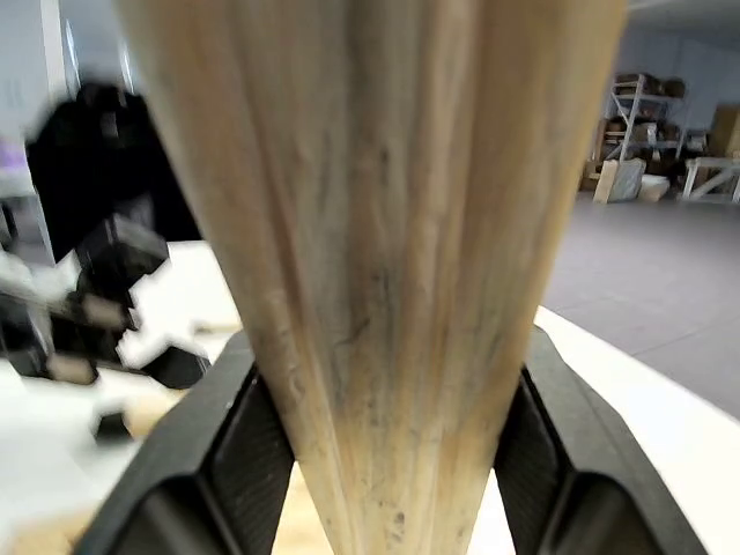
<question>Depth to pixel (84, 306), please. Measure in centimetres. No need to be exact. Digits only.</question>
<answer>22</answer>
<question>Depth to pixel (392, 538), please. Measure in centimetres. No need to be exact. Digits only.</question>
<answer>8</answer>
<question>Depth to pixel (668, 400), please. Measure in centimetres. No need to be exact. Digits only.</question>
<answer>37</answer>
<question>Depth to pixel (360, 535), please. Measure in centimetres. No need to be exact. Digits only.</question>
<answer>9</answer>
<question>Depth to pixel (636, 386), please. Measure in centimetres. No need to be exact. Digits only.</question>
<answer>39</answer>
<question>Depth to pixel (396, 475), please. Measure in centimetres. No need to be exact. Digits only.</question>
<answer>7</answer>
